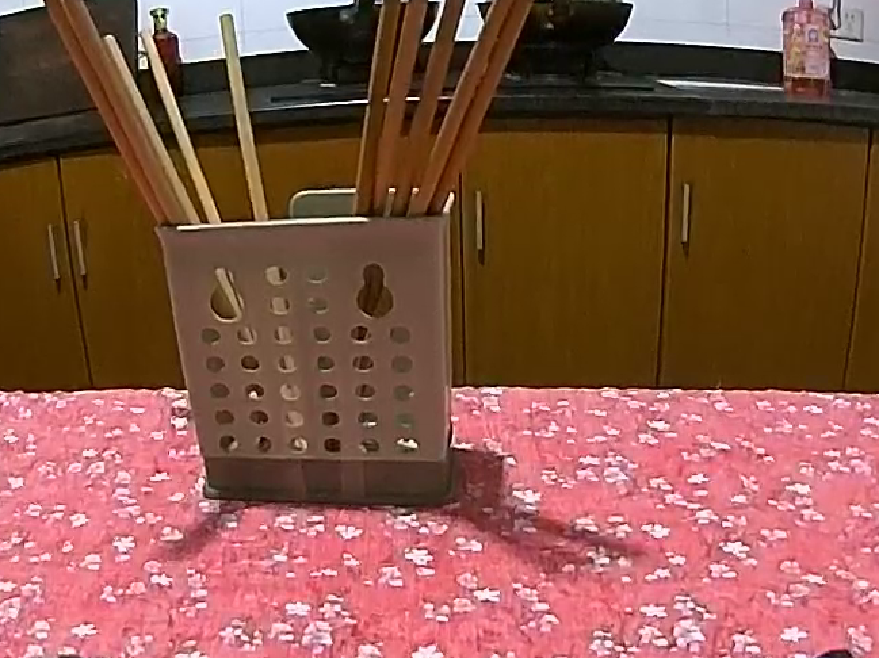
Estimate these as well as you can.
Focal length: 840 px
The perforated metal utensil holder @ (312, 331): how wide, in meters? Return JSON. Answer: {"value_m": 0.132}
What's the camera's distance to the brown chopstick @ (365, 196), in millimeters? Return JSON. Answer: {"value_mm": 345}
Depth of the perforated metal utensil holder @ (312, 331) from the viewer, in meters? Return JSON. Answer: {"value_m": 0.377}
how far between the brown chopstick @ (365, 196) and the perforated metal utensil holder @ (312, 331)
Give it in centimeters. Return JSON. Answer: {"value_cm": 6.8}
